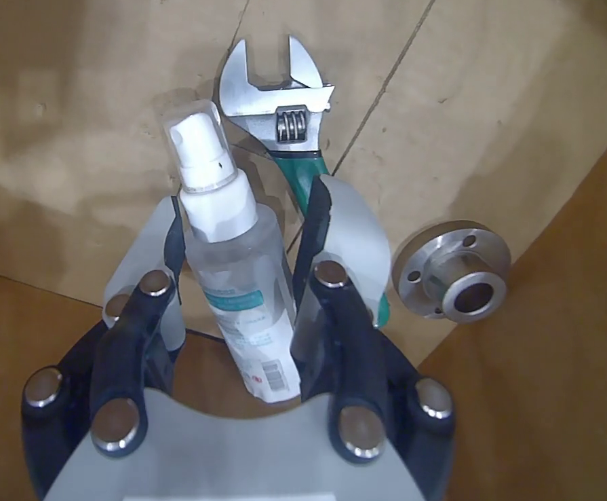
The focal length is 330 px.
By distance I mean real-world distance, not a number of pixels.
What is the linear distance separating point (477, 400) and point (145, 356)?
0.204 metres

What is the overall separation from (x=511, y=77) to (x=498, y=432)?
0.594 feet

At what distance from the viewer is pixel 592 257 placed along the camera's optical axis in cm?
17.5

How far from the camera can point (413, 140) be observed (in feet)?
0.519

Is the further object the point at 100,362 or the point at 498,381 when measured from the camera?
the point at 498,381

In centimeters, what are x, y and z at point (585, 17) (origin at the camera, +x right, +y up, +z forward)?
(12.8, 10.2, 13.8)

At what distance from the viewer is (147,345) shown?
75mm

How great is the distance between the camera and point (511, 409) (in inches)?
7.61

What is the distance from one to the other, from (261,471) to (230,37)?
0.459 feet

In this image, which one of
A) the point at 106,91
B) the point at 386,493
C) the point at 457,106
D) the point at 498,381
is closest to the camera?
the point at 386,493

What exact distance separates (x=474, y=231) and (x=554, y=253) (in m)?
0.047

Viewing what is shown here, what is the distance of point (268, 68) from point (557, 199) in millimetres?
175

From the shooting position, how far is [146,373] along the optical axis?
2.85 inches

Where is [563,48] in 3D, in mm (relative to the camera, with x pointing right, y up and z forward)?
(120, 91, 145)

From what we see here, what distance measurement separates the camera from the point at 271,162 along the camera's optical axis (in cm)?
15.5

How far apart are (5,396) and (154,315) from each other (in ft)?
0.411

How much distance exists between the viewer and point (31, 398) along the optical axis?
63mm

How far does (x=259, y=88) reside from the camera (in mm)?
129

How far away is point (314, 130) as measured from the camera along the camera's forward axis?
13.8cm

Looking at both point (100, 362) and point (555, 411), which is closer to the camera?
point (100, 362)

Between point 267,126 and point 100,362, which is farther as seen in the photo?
point 267,126

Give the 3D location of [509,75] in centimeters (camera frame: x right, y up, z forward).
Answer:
(9.5, 7.9, 14.8)

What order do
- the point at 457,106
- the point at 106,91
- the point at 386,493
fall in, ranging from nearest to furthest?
the point at 386,493 → the point at 106,91 → the point at 457,106
